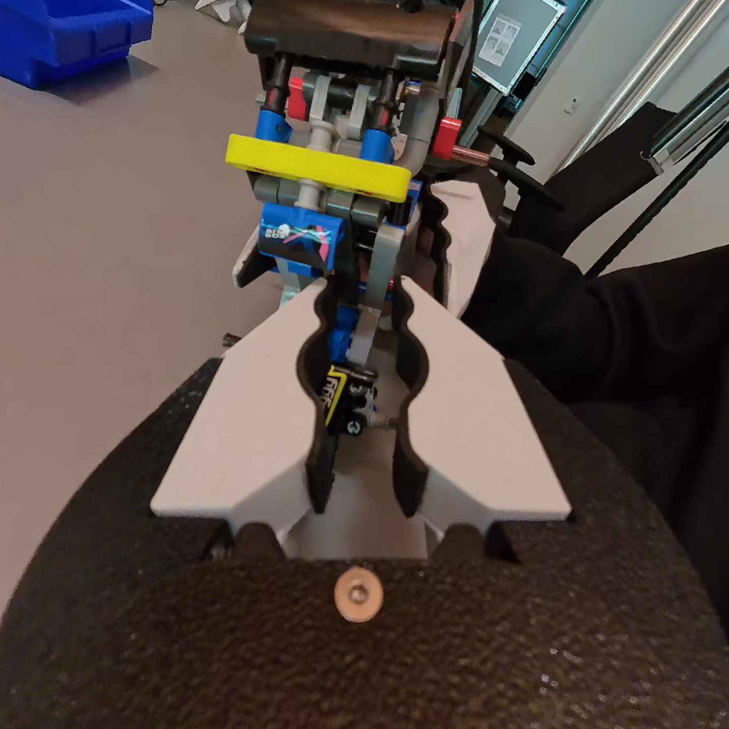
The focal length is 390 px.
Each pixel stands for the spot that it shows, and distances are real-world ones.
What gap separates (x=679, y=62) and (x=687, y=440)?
3.970 meters

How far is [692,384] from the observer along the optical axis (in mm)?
316

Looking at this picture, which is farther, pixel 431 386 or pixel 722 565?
pixel 722 565

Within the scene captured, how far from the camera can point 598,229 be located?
9.729 ft

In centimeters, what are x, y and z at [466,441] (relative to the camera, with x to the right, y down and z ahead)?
(1.9, 1.4, 7.7)

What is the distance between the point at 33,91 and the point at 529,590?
439mm

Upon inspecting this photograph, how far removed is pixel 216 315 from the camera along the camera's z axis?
22.7 centimetres

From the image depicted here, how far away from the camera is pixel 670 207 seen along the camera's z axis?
2.518 m

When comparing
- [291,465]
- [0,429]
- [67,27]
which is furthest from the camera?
[67,27]

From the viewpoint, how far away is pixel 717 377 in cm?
28.6

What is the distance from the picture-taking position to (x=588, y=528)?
0.065 metres

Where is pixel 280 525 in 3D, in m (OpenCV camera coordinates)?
(-0.015, 0.028, 0.074)

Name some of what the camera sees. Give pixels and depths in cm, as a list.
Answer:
- brick-built model (329, 168): 10.6 cm

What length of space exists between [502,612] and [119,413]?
166 millimetres

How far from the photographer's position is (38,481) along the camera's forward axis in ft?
0.461

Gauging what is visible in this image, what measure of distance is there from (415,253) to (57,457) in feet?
0.598

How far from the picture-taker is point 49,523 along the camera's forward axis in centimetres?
13.5

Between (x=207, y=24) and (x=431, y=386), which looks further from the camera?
(x=207, y=24)
